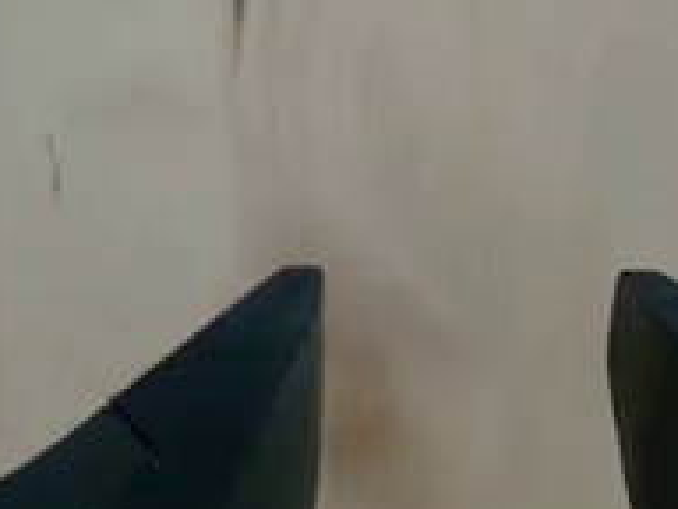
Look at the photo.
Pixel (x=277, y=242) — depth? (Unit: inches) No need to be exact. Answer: 8in
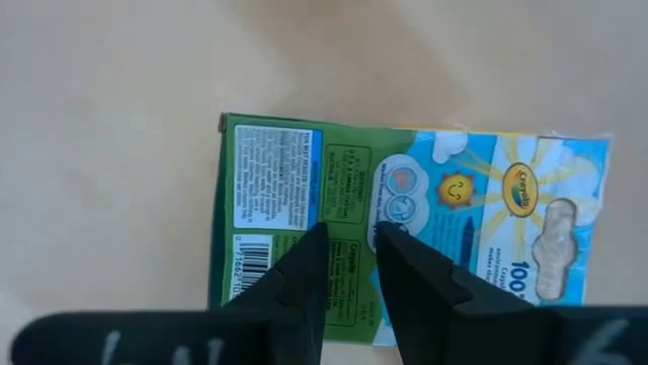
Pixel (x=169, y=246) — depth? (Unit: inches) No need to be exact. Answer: 5in
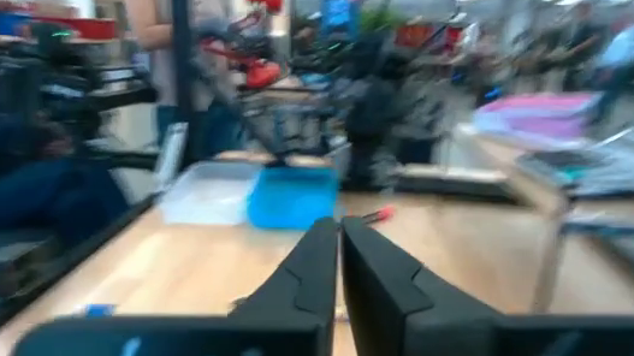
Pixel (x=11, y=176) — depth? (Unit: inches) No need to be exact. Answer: 43in
